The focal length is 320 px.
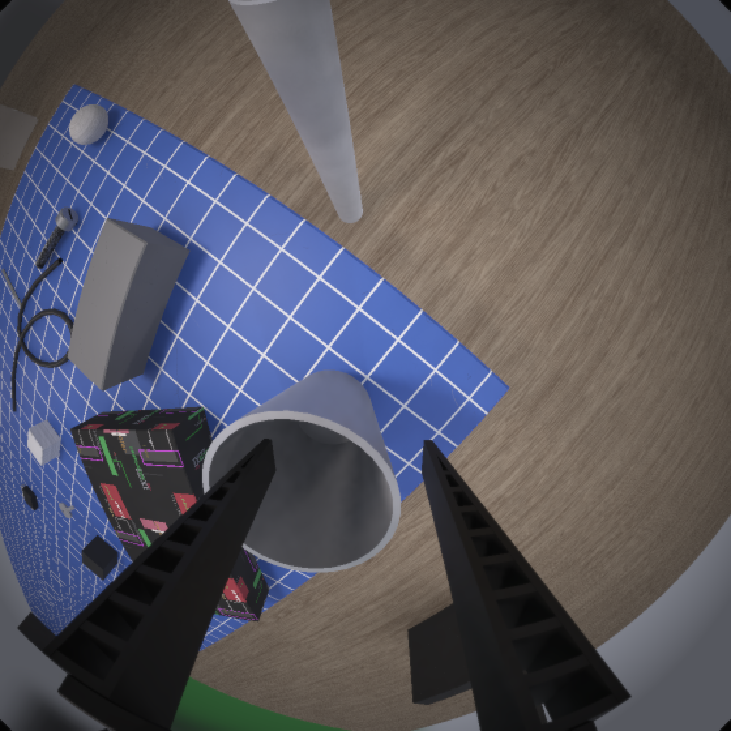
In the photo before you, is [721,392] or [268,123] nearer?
[268,123]

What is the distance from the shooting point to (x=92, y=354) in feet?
0.517

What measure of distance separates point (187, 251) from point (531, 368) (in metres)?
1.251

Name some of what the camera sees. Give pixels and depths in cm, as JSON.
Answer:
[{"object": "cup", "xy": [316, 475], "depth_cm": 18.2}, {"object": "ball", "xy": [95, 132], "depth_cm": 14.8}, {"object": "box", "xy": [159, 486], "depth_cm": 18.3}, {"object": "bolt", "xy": [63, 223], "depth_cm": 16.6}, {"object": "block", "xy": [123, 302], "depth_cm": 15.0}]

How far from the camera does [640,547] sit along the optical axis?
4.642ft

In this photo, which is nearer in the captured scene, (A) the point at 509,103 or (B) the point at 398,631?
(A) the point at 509,103

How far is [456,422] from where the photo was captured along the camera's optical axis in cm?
21.4

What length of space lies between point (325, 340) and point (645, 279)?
1.629 metres

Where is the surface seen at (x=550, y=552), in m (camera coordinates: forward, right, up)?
(1.383, 1.065, -1.080)

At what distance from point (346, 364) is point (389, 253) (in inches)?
37.72

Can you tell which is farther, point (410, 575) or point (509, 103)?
point (410, 575)

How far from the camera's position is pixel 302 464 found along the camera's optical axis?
0.187 m

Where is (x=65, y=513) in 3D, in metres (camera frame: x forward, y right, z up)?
(0.262, -0.416, -0.206)

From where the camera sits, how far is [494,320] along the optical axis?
111.4cm

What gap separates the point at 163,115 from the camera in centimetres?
92.8

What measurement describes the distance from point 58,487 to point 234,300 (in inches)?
15.16

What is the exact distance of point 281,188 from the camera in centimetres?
102.5

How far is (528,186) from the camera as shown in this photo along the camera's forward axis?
3.242 ft
